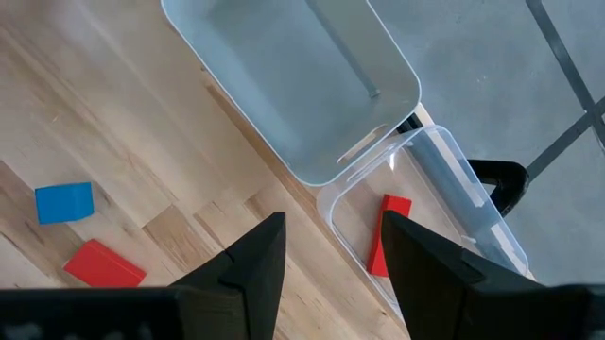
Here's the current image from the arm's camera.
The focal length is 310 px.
**In a selfie-style mirrored version of this photo, is the blue block located at (63, 201) on the right side?**
yes

**If the image were flipped top to bottom before planning, on which side, right or left, would the red block located at (97, 265) appear?**
left

**Is the red block located at (97, 265) lost if only the left half of the frame is kept?**
no

**If only the right half of the picture were kept, would the blue block located at (63, 201) be cropped out?**
yes

